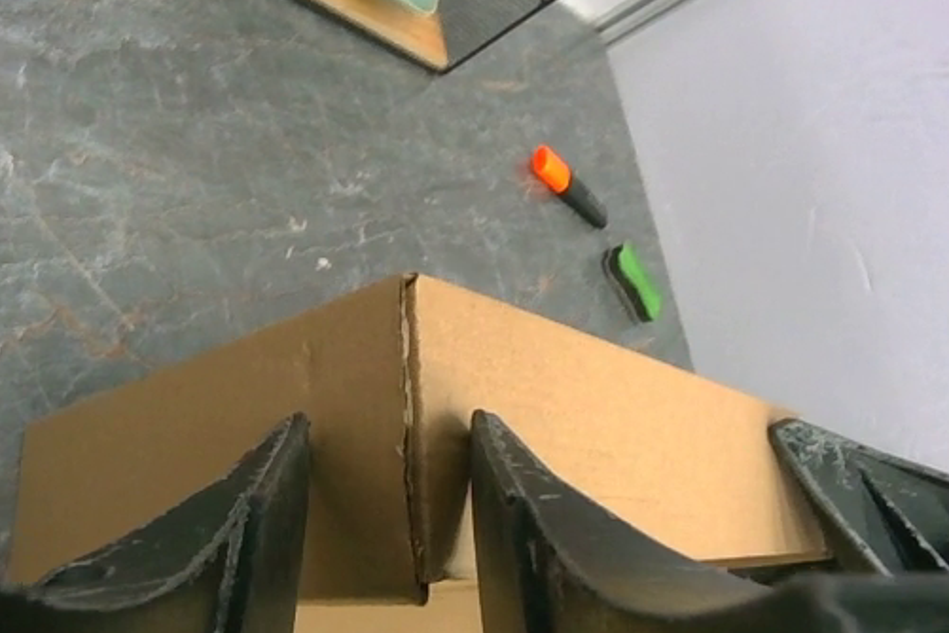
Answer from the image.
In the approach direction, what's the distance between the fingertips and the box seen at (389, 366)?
0.3 in
